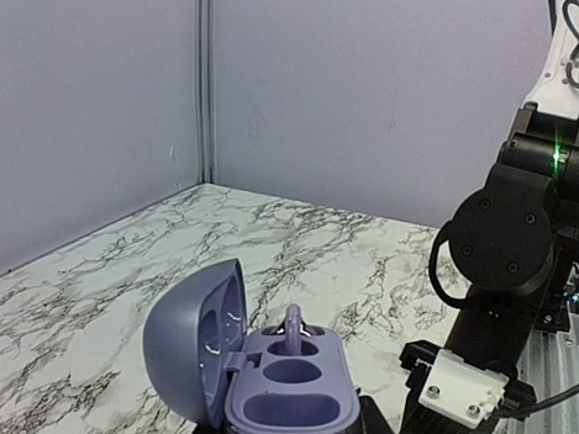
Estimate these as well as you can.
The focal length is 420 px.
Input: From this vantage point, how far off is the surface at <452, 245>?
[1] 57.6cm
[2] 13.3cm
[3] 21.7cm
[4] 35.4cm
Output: 3
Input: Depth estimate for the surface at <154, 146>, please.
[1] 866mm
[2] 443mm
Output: 1
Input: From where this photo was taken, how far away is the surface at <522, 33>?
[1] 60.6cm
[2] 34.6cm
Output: 1
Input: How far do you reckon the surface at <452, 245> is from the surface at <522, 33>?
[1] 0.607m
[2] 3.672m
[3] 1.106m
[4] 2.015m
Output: 1
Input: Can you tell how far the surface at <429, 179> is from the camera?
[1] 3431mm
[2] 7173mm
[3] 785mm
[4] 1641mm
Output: 3
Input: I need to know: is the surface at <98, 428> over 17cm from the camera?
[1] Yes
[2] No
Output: 1
